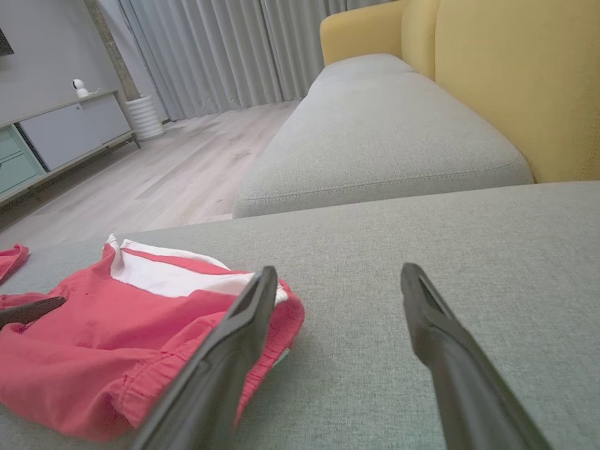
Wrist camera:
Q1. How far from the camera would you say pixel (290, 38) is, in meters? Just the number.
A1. 3.337

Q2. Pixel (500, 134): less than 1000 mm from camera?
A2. Yes

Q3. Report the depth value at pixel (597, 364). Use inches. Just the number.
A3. 5.8

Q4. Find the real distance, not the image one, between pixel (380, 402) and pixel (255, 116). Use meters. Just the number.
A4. 3.273

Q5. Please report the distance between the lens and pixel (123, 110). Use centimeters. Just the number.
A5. 287.6

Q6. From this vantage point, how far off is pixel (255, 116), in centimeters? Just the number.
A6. 318.5

